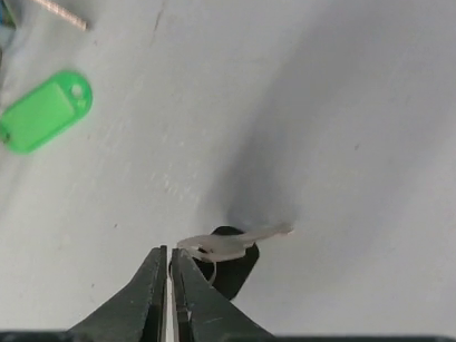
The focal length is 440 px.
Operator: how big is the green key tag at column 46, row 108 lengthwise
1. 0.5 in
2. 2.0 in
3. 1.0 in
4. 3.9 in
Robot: 2
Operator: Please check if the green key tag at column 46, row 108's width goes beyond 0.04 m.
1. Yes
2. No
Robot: 2
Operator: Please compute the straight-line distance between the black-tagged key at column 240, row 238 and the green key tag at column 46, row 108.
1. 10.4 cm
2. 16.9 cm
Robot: 1
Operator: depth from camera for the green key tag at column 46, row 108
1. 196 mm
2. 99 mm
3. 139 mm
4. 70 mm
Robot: 1
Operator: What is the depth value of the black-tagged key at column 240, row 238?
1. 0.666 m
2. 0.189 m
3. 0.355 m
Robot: 2
